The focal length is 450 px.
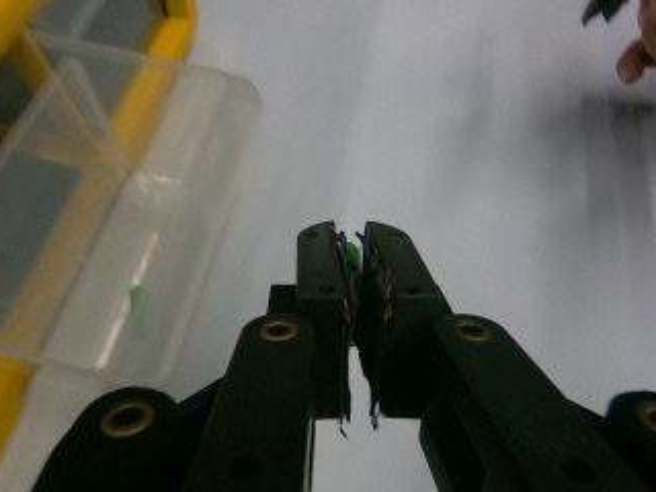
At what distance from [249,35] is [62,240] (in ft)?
0.674

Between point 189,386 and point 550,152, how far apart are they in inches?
10.30

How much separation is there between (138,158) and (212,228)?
0.064 metres

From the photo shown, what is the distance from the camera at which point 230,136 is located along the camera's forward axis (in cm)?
16.0

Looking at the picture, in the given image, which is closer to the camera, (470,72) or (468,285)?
(468,285)

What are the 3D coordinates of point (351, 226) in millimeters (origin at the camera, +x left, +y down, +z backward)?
(-13, -11, -261)

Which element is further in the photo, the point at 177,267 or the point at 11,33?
the point at 177,267

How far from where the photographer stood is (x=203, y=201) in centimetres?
26.0

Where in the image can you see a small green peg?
(351, 253)

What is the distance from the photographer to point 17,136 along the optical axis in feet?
0.499

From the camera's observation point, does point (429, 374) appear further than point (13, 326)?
No

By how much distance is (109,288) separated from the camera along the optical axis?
0.760 feet

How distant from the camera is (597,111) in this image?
1.033 feet

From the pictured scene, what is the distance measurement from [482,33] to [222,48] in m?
0.196

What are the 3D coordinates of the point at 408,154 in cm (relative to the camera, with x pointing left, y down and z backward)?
(-5.1, -5.8, -28.6)

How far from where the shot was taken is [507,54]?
13.16 inches

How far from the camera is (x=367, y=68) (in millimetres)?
318

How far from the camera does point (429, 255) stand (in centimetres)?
25.6
